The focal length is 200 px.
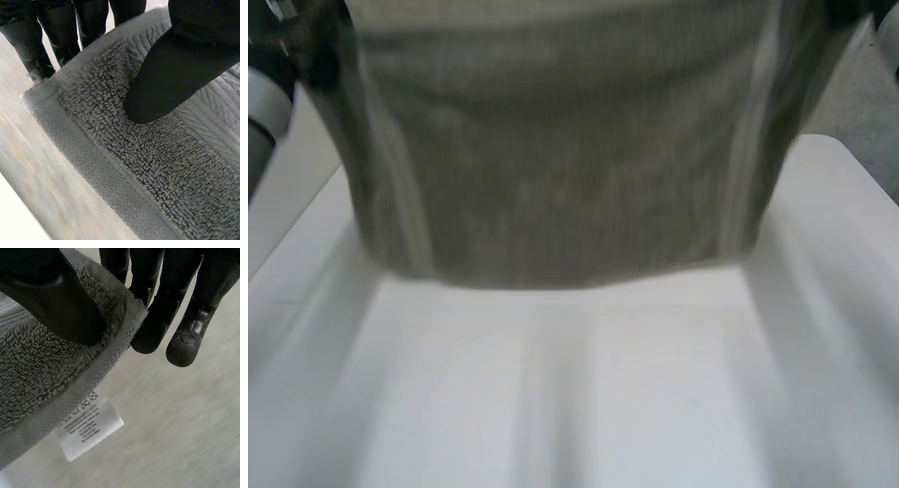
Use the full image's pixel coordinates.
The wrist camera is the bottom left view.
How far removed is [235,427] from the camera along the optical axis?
543mm

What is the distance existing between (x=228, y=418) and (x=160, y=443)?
0.20m

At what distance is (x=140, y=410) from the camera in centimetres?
55.0

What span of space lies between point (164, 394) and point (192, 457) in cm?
18.6

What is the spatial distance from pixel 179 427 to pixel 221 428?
0.376 ft

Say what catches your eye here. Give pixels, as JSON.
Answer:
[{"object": "white care label", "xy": [88, 428]}]

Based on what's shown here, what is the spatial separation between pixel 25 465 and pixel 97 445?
0.681 ft

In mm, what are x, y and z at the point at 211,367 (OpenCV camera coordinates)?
(259, -1, 559)

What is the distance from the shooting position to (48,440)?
544mm

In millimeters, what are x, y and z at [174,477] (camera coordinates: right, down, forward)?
(148, 296, 533)

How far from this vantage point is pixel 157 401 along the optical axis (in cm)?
55.2

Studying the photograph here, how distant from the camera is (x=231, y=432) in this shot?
1.777 ft

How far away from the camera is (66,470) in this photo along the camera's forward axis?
1.761ft

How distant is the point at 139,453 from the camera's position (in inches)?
21.25

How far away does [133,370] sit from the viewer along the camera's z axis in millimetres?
561
